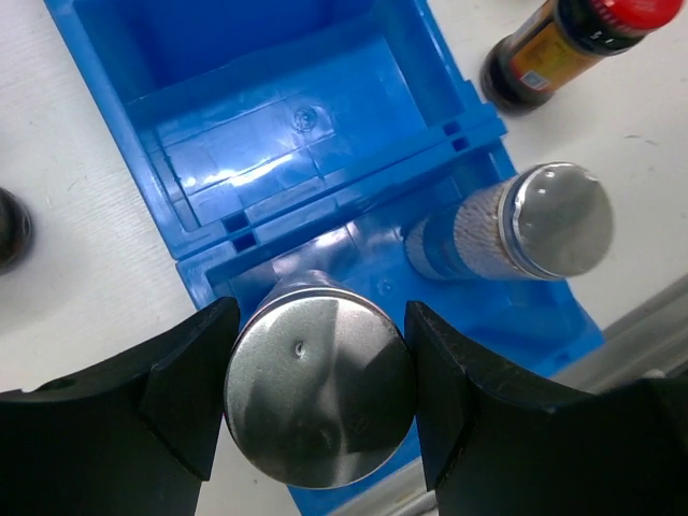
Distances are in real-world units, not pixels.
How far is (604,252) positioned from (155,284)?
289mm

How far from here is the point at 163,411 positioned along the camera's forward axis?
0.088 meters

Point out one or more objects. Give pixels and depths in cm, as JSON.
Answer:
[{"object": "silver-capped shaker", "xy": [320, 392], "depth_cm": 12.1}]

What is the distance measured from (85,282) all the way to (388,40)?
0.306m

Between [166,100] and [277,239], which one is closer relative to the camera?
[277,239]

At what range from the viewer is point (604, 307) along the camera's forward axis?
38.0cm

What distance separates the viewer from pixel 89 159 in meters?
0.310

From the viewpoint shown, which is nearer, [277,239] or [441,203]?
[277,239]

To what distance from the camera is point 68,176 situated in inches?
12.08

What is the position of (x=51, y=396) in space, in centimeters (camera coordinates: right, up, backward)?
(-4.4, -2.1, -6.5)

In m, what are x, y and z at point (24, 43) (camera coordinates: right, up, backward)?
(-0.229, 0.161, -0.308)

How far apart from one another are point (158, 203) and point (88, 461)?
0.169 m

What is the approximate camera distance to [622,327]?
38.3 centimetres

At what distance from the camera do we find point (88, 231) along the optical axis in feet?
1.007

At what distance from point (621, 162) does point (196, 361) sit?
43.5 cm

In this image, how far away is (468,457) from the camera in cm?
7.7

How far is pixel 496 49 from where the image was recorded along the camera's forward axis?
35.1 centimetres

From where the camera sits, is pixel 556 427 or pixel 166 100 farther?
pixel 166 100
